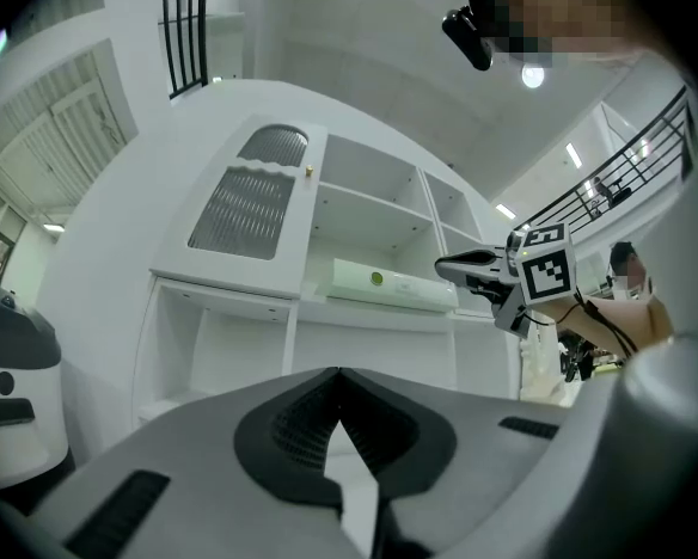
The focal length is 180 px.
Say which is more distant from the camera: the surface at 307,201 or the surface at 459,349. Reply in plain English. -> In terms of distance to the camera, between the surface at 307,201 and the surface at 459,349 the larger belongs to the surface at 459,349.
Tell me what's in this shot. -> A gripper-mounted view of a white cabinet with open shelves and one panelled door, with a long pale green box on a shelf and a second gripper carrying black-and-white square markers at the right.
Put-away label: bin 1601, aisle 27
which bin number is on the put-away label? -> bin 1601
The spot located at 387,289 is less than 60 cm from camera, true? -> yes
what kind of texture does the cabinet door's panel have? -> vertical ribbed or fluted lines
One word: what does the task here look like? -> shelving
